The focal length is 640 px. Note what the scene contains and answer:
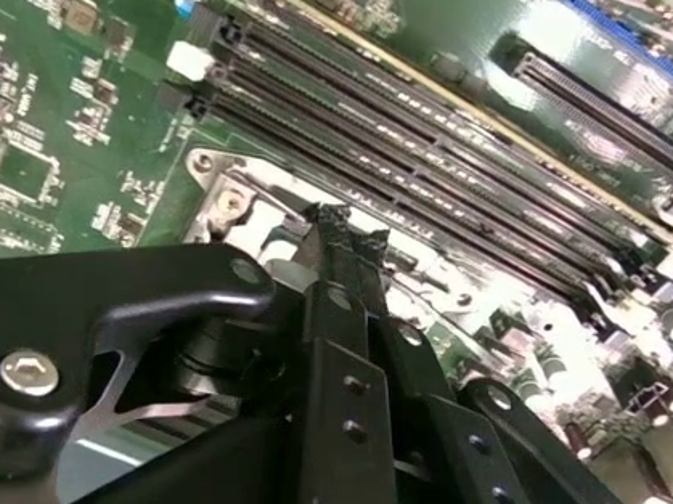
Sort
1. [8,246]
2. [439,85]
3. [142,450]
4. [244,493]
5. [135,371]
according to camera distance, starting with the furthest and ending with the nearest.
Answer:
[142,450]
[8,246]
[439,85]
[135,371]
[244,493]

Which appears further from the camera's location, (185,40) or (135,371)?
(185,40)

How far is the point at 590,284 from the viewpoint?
20.6 centimetres

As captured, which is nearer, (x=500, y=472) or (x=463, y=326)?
(x=500, y=472)

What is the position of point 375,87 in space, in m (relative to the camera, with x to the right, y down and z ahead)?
(0.010, -0.043, 0.173)

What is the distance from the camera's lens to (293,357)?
10.2 cm

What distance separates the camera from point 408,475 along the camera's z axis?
0.293 ft

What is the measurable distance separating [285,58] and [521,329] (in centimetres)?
11.4

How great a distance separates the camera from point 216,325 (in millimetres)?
104

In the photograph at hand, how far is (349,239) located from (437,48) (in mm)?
59

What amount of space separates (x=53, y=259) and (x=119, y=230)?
0.109 metres

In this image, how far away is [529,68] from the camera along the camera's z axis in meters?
0.168

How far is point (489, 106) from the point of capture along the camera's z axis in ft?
0.592

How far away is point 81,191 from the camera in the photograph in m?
0.188

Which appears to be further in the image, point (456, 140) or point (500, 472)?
point (456, 140)

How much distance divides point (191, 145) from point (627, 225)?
0.130 metres

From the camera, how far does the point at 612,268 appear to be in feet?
0.669

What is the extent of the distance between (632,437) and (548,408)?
0.123ft

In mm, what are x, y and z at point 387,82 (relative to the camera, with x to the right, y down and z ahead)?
(13, -44, 171)

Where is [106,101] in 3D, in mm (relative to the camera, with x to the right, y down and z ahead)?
(-63, -41, 175)

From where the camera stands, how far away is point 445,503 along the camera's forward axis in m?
0.082

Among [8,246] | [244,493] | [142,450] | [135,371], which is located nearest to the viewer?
[244,493]
